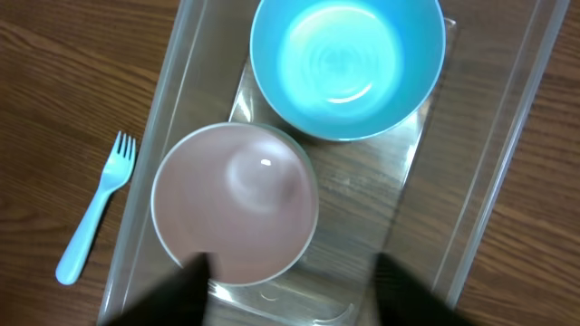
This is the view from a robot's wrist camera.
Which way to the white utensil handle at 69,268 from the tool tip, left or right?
left
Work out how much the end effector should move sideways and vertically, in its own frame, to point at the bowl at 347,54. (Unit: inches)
To center the bowl at 347,54 on the tool axis, the gripper moves 1.8 inches to the right and 2.1 inches up.
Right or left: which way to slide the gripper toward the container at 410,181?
Right, I think.
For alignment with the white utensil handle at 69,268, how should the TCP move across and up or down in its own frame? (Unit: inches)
Move the gripper 8.2 inches to the left and 5.3 inches down.
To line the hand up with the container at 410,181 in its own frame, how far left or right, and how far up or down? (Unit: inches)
To line the gripper up with the container at 410,181 in its own frame, it should move 4.0 inches to the right and 1.8 inches down.
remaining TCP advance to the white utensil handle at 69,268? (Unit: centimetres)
Around 13.5 centimetres forward.
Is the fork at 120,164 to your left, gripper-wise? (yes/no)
Yes
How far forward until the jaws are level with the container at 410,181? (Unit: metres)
Something like 0.147 metres.
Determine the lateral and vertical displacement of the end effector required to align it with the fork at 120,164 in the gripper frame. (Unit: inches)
The in-plane displacement from the gripper axis to the fork at 120,164 amounts to 6.0 inches to the left and 1.6 inches down.
